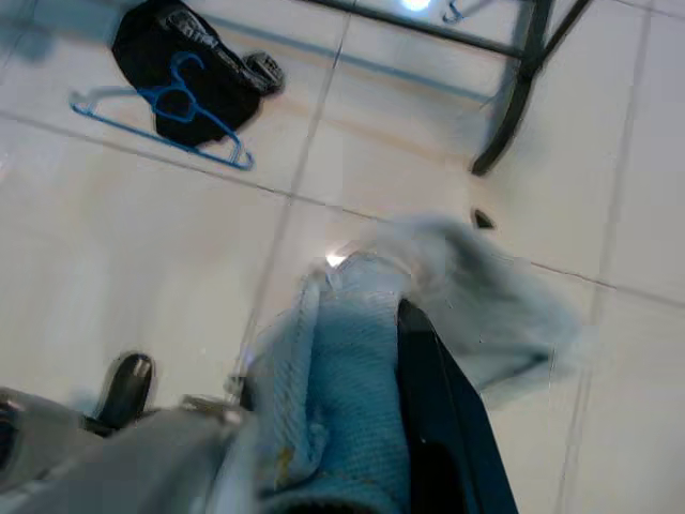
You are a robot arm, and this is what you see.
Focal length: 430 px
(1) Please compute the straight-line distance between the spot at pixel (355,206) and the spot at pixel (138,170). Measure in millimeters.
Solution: about 387 mm
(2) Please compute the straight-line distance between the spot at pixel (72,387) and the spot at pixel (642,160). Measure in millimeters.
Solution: about 1073 mm
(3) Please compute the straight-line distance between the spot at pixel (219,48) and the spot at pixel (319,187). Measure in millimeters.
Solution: about 314 mm
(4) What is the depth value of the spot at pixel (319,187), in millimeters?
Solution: about 775 mm
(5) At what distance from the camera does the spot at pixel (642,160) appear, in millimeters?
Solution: about 821 mm
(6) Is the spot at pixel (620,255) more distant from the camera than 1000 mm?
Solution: no
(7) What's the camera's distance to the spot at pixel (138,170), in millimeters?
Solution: about 765 mm
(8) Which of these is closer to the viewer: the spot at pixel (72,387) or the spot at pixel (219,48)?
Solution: the spot at pixel (72,387)
